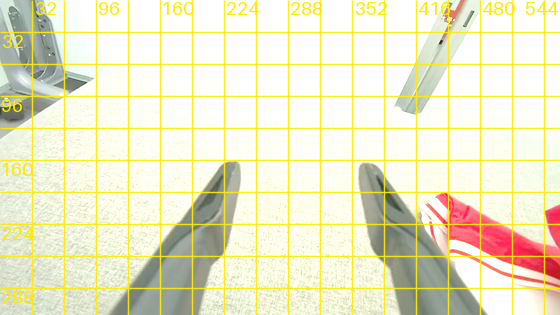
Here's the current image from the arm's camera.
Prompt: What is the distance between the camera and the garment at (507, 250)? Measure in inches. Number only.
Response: 9

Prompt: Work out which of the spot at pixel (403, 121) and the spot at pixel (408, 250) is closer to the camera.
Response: spot at pixel (408, 250)

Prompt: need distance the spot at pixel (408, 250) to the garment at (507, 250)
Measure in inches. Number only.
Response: 9

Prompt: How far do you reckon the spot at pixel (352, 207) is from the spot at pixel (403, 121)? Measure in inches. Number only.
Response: 9

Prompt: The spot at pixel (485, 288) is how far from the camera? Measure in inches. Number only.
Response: 9

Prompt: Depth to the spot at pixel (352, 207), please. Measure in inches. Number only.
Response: 11

